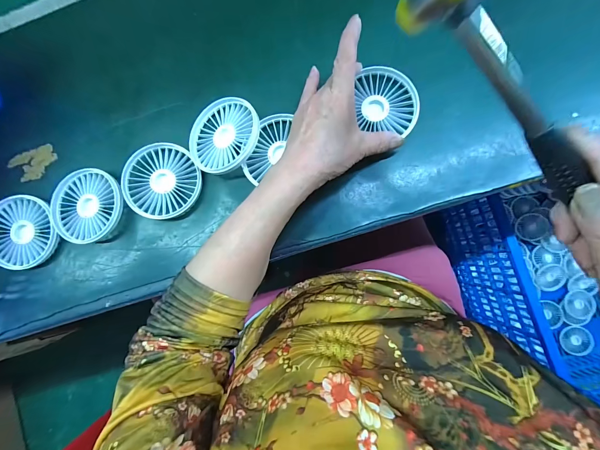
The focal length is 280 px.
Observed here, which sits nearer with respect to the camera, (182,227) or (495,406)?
(495,406)

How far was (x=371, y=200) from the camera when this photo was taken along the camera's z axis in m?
0.315

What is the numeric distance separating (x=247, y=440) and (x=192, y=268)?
148 millimetres

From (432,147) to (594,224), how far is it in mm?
167

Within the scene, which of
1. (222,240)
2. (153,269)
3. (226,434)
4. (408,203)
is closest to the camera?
(226,434)

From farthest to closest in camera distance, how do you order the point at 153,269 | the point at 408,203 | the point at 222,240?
1. the point at 153,269
2. the point at 408,203
3. the point at 222,240

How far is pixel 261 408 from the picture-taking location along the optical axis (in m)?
0.191

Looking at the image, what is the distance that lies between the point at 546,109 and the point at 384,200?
0.637 ft

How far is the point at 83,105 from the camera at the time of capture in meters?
0.362

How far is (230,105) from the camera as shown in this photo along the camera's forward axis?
1.068ft

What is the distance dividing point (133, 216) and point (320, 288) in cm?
25.0

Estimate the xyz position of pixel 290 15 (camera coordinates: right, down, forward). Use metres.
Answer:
(-0.012, -0.255, 0.344)

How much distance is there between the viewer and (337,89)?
253 millimetres

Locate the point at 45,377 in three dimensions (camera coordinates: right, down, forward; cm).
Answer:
(-101.2, 60.5, 112.4)

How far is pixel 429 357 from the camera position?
0.691 feet

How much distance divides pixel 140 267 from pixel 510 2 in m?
0.517

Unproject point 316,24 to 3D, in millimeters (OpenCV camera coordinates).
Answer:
(21, -242, 341)

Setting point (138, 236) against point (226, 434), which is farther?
point (138, 236)

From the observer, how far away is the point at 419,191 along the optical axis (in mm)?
303

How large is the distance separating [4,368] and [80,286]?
106.7 cm

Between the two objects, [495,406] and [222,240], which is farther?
[222,240]

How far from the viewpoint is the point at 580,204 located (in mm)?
172

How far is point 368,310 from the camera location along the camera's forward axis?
11.87 inches
